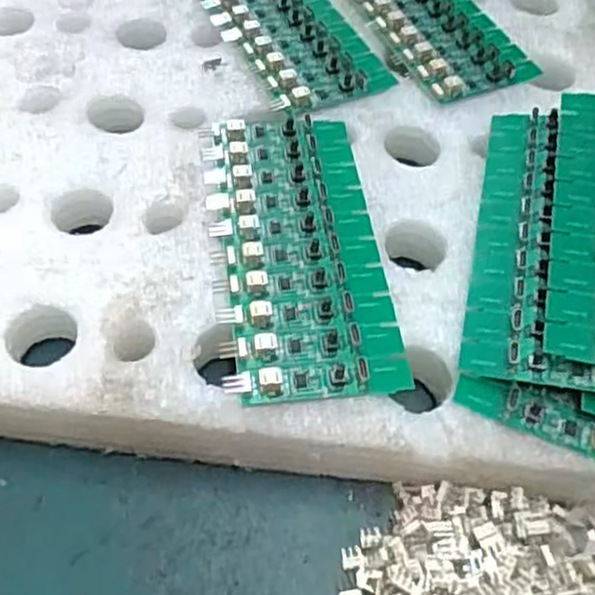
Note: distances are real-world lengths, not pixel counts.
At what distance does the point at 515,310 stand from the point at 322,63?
16.4 centimetres

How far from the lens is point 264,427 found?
0.859ft

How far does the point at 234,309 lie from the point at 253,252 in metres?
0.027

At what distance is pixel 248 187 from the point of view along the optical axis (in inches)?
12.40

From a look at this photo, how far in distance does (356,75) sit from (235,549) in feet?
0.739

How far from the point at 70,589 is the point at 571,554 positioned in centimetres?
17.3

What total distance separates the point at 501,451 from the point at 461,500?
2.5cm

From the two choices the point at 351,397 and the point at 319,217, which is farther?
the point at 319,217

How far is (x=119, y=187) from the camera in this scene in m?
0.317

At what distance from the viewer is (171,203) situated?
12.53 inches

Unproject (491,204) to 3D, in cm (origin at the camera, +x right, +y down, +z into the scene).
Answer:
(8.2, -4.0, 31.8)

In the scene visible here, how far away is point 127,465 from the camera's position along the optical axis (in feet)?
0.936

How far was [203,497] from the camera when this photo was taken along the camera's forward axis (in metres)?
0.282

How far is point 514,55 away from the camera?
382 millimetres

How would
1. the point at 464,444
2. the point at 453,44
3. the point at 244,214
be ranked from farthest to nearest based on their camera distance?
the point at 453,44 → the point at 244,214 → the point at 464,444

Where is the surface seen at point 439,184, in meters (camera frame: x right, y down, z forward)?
(0.063, -0.051, 0.332)

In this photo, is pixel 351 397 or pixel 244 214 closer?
pixel 351 397

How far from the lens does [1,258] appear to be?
28.9 centimetres

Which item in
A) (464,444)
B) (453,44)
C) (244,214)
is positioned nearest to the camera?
(464,444)

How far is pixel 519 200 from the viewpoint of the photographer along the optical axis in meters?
0.311

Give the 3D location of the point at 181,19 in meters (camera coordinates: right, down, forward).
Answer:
(-0.063, -0.150, 0.387)
